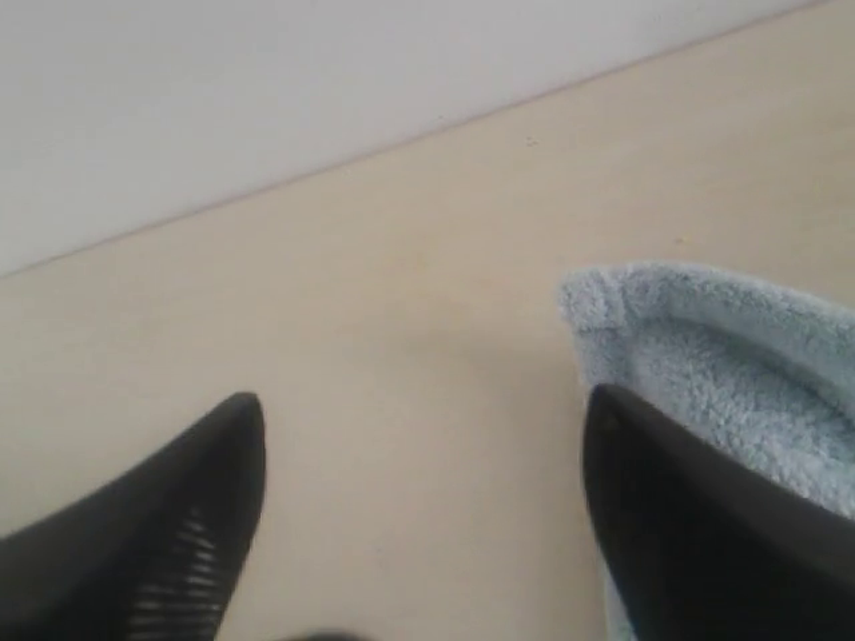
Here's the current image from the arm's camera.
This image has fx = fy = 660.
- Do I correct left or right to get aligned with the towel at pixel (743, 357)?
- Right
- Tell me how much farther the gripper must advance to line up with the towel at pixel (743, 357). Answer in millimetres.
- 81 millimeters
